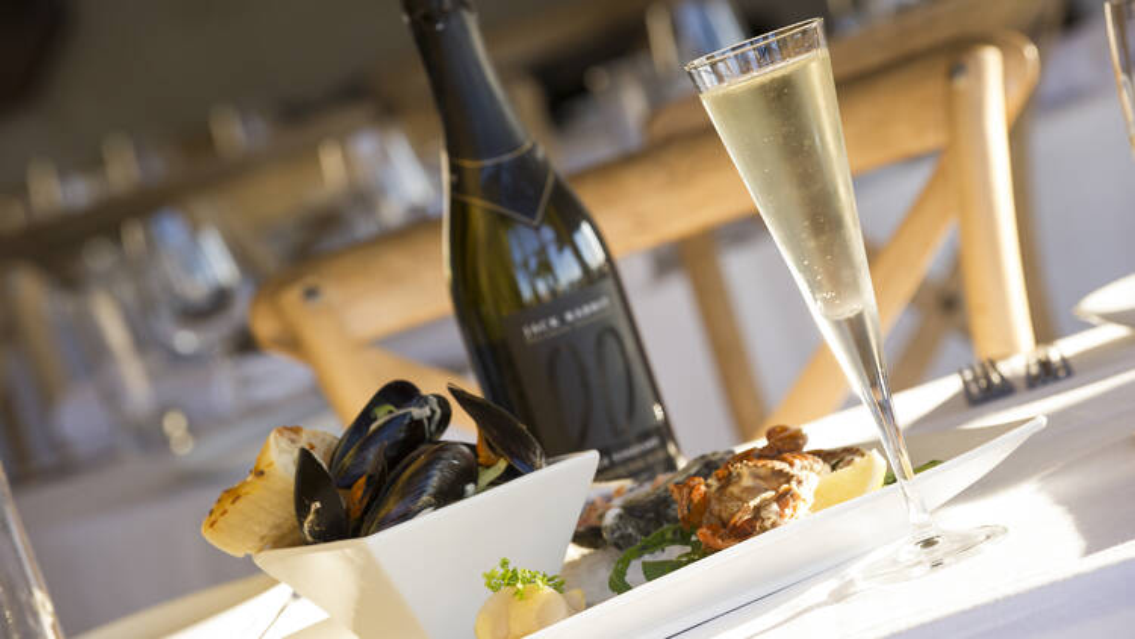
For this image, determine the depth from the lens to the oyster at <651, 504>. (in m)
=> I'd estimate 0.881 m.
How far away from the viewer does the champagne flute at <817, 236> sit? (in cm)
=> Depth: 83.2 cm.
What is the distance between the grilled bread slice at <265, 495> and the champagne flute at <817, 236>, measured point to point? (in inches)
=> Around 9.6 in, point to point.
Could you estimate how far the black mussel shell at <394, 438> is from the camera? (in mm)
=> 856 mm from the camera.
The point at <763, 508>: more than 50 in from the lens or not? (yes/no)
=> no
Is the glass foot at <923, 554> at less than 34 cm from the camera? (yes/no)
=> no
